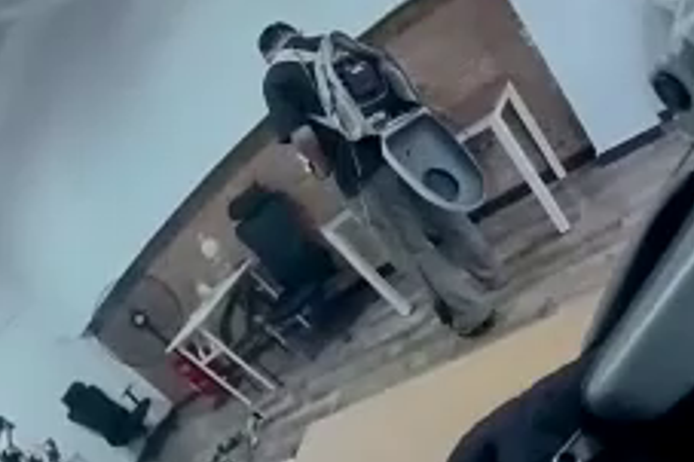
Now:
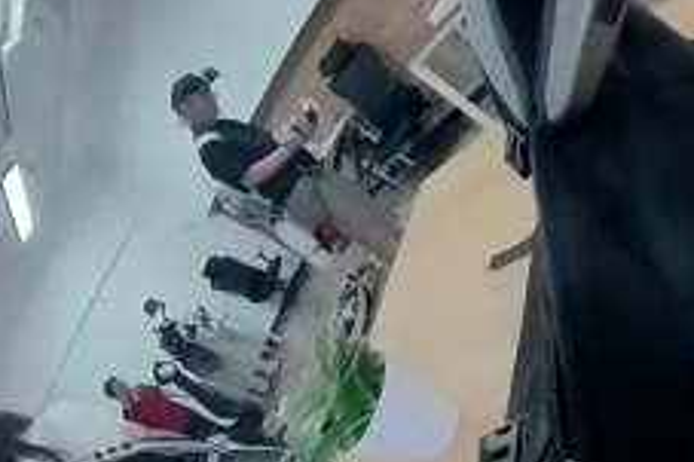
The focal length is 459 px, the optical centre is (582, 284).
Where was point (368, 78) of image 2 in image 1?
[277, 230]
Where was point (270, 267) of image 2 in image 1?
[137, 409]
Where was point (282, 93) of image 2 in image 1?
[185, 226]
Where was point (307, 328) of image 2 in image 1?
out of view
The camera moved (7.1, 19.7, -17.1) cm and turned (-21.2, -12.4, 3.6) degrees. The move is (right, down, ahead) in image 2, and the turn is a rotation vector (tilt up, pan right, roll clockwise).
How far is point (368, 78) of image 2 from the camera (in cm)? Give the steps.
Same point in image 1: (277, 230)
Lens distortion: too large to triangulate
Estimated depth ≈ 307.1 cm
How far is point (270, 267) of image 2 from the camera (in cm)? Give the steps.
Same point in image 1: (137, 409)
Lens distortion: too large to triangulate
Estimated depth ≈ 494.3 cm
